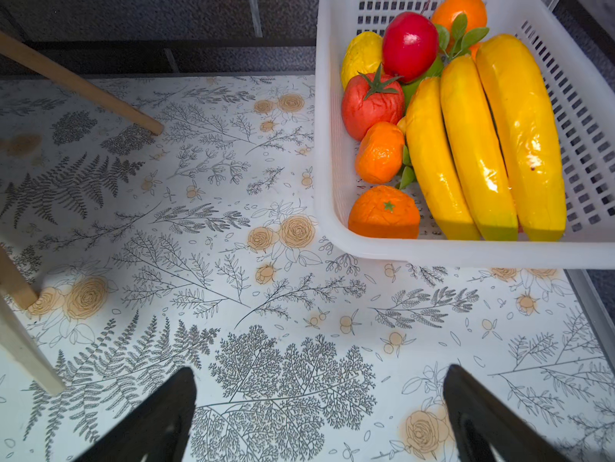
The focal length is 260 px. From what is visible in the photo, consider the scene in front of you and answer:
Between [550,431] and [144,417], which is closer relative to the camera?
[144,417]

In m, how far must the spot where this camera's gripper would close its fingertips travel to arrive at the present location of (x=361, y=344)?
0.15

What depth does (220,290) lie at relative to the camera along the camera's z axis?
10.32 inches

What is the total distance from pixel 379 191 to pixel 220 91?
0.32 m

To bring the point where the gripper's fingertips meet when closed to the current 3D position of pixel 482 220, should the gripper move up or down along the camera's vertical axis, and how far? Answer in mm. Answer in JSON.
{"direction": "up", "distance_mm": 60}

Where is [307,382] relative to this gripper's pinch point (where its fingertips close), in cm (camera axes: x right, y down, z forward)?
(-0.4, 7.1, 12.7)

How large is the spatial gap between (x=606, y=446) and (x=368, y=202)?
26.1 centimetres

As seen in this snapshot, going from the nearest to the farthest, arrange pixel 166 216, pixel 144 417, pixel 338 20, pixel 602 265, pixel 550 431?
pixel 144 417 < pixel 602 265 < pixel 550 431 < pixel 166 216 < pixel 338 20

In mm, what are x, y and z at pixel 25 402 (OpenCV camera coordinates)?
(-235, 134, 224)

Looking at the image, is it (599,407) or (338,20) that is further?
(338,20)

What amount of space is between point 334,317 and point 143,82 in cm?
44.9

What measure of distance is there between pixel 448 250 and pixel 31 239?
1.373 ft

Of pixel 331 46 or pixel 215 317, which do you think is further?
pixel 331 46

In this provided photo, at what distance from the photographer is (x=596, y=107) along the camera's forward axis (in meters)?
0.23

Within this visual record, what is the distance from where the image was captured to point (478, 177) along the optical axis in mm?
215

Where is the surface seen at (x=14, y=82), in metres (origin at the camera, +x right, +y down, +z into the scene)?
(-0.460, -0.217, 0.429)

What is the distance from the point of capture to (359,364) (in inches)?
8.92

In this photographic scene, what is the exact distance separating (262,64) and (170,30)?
14.7 cm

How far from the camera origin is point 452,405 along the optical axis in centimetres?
8.6

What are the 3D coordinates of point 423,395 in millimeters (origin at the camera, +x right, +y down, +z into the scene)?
(99, 130, 214)

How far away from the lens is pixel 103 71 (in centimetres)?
47.1

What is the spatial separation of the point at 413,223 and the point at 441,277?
0.08m

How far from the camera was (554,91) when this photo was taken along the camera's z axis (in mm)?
265

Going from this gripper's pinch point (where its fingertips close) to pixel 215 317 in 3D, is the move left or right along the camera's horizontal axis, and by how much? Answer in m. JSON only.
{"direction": "left", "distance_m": 0.092}

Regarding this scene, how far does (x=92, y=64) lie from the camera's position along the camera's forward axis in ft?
1.52

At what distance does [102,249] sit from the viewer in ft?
0.95

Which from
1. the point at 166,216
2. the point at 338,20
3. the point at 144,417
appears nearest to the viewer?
the point at 144,417
